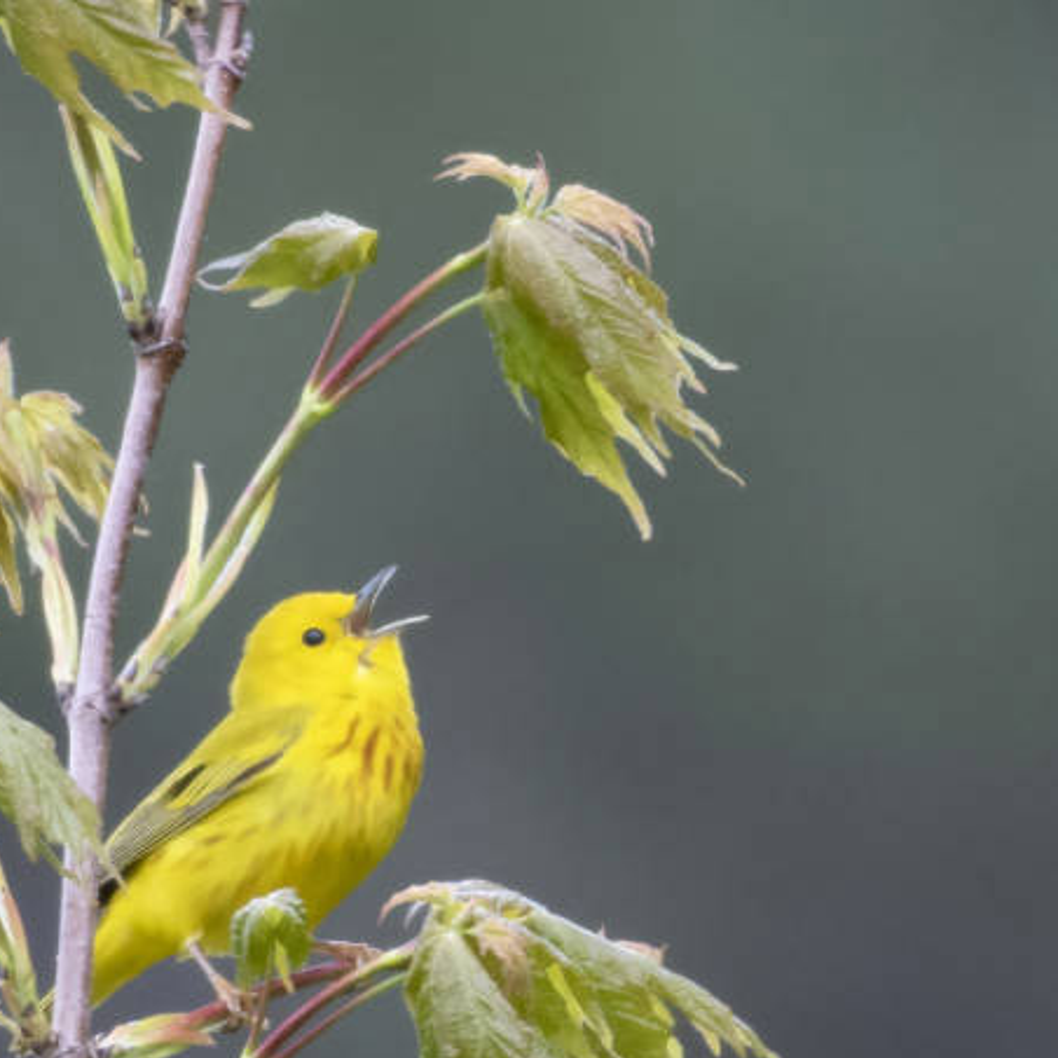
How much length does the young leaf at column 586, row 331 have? Roughly 80 millimetres.
